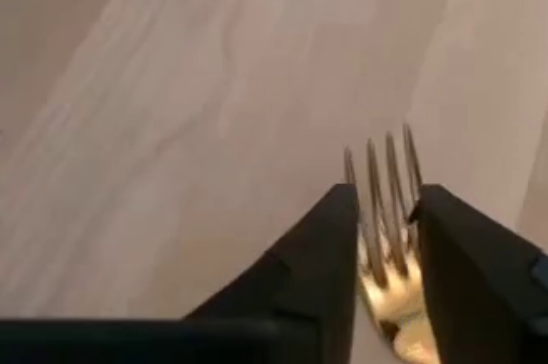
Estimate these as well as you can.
What is the forward (approach-axis) distance from the jaw tips to the gold fork at x=383, y=227? around 40 millimetres
Vertically, in the tool's frame, how far is it from the tool tip's line to the gold fork at x=383, y=227? 29 millimetres down
